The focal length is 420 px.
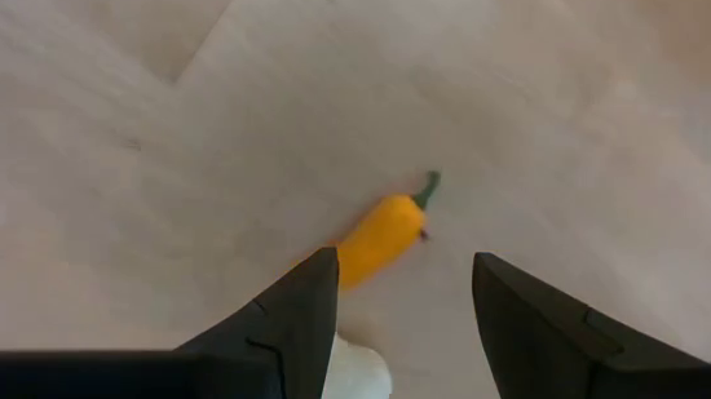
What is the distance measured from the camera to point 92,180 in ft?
0.45

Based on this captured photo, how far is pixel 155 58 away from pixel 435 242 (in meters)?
0.10

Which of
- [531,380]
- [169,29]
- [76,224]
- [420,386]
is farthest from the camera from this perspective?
[420,386]

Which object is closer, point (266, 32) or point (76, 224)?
point (266, 32)

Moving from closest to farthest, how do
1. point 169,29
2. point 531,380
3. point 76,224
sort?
point 531,380
point 169,29
point 76,224

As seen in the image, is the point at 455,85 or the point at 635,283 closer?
the point at 455,85

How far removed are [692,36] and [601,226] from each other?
0.07 m

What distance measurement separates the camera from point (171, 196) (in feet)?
0.46

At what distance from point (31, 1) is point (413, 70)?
107mm

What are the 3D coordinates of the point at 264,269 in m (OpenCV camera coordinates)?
(-0.032, 0.025, 0.150)

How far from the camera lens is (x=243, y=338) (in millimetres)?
62

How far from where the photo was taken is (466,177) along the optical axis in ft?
0.45

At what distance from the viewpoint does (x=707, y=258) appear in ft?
0.49

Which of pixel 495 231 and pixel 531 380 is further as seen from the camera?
pixel 495 231

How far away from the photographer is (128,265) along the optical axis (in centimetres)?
14.9

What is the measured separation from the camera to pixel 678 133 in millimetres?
133

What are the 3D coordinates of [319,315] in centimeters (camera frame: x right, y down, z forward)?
(-0.7, 2.2, 8.0)

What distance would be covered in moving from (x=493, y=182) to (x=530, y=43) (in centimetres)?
4.4

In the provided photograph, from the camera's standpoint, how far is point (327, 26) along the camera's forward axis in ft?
0.39

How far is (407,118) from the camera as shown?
0.426 ft

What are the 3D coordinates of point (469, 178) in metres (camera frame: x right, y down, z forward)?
(0.038, -0.007, 0.138)

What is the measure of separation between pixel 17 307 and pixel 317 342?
0.453 ft

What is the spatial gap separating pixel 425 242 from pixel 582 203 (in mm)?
55
